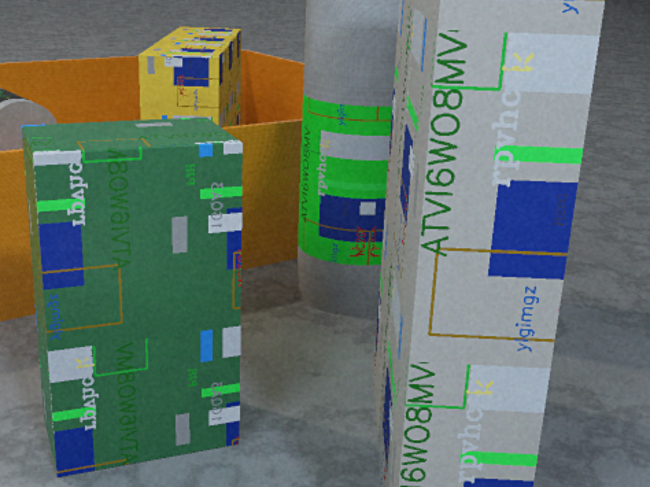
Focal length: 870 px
What's the z-distance of point 144,307 from the camera? [m] Just the number. 0.423
Which lies at a shorter distance from the camera: point 8,277 or point 146,243? point 146,243
What depth would a depth sensor at the camera report for the box near 136,287? [m] Just the number. 0.418
What is the Euclidean distance between point 146,243 and the box near 136,287? [m] Just the number. 0.023
which one closer to camera, point 229,349 or point 281,161? point 229,349
dist point 144,307 to point 8,277? [m] Just the number. 0.219
What's the camera's distance to point 218,120? [m] Just the number. 0.701
How far away from the viewer does point 226,206 sit? [m] Just the number. 0.423
